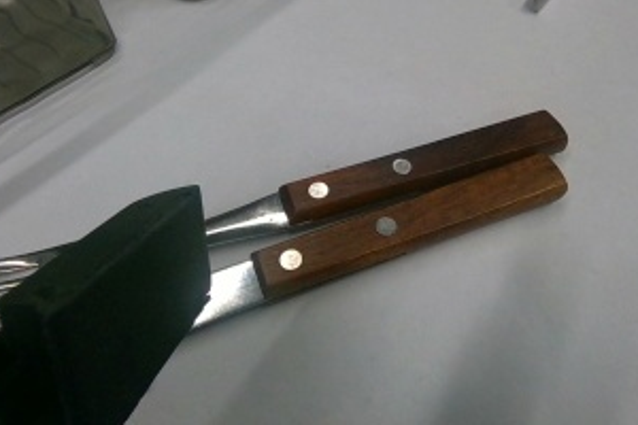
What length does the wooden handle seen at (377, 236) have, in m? 0.10 meters
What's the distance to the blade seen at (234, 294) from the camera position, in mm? 121 millimeters
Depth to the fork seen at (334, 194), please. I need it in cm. 14 centimeters
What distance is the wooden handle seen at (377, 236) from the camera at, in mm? 130 millimeters
